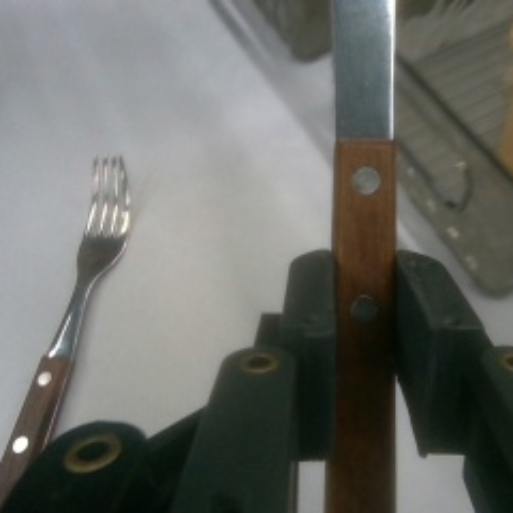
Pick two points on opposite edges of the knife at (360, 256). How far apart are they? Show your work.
Actual size ≈ 1.1 cm
Opposite edges: (334, 256), (393, 256)
Size in pixels = 393 - 334 = 59 px
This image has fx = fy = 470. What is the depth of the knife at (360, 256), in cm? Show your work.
Distance = focal length × actual size / size in pixels = 470 × 1.1 / 59 = 8.8 cm
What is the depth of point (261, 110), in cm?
27.7
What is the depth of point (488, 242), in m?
0.187
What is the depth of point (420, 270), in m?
0.085
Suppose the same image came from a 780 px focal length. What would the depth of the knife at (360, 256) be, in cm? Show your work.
Distance = focal length × actual size / size in pixels = 780 × 1.1 / 59 = 14.5 cm
